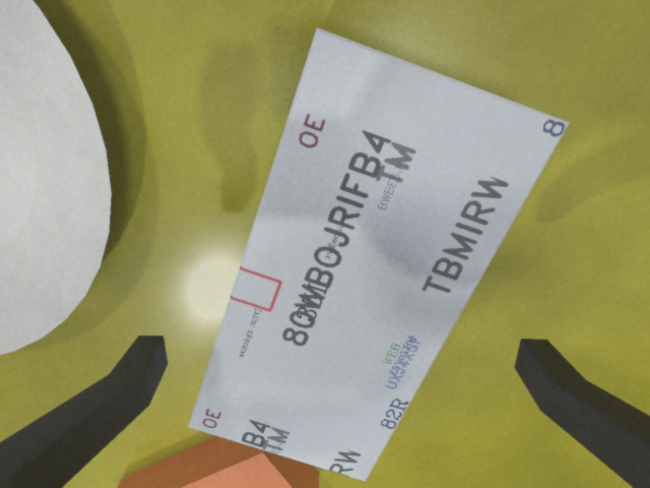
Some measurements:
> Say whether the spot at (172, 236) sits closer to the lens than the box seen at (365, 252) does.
No
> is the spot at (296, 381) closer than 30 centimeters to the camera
Yes
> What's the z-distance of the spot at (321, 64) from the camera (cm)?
~11.6 centimeters
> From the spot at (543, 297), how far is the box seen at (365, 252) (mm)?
~89 millimeters
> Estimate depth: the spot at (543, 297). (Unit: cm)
~18.4 centimeters
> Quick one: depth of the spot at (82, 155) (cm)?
~14.6 centimeters
